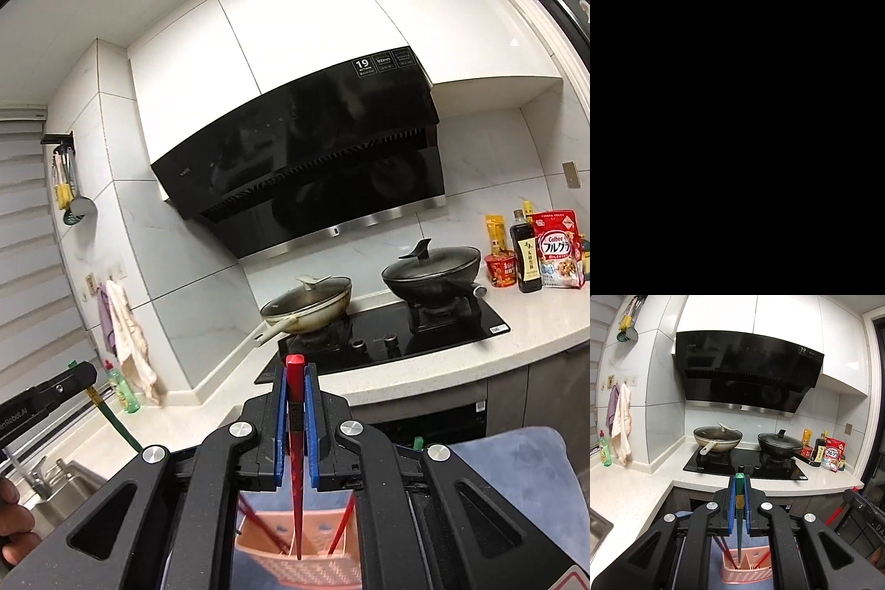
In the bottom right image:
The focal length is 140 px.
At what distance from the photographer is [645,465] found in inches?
24.35

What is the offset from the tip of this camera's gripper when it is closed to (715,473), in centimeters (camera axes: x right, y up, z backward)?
(-12.4, -13.7, -62.1)

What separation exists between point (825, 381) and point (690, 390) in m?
1.021

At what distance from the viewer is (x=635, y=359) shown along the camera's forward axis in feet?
1.514

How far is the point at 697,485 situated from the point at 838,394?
4.793ft

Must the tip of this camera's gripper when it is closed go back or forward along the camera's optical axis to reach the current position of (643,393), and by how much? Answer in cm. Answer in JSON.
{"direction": "forward", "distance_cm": 38.8}

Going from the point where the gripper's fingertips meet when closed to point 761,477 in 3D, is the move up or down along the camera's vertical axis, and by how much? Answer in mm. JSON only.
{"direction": "down", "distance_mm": 166}

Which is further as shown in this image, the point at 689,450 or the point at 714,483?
the point at 689,450

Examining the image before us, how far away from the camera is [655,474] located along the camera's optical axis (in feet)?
2.111

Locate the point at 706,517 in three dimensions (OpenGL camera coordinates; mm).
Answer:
(-17, -41, -67)

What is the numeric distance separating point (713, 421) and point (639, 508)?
885 mm

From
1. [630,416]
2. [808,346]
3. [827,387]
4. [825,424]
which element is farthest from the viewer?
[825,424]

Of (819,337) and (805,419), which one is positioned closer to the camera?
(819,337)

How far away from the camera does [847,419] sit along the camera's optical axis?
981 millimetres

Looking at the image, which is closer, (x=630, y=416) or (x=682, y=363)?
(x=630, y=416)

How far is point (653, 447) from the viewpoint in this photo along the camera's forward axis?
660mm

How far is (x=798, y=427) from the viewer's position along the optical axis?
1.178 meters

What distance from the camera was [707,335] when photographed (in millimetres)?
592

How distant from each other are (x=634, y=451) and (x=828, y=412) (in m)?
1.572

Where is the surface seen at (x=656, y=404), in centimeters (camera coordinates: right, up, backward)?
(-43.1, 20.3, -63.0)

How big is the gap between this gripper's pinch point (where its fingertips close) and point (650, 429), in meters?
0.665

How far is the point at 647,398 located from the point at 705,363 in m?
0.385

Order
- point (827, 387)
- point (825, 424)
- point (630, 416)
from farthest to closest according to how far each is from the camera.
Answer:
point (825, 424), point (827, 387), point (630, 416)

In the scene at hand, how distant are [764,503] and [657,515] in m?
0.600

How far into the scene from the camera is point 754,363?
694mm

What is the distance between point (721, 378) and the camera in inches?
34.52

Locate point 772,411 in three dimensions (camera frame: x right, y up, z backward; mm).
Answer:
(278, 246, -1075)
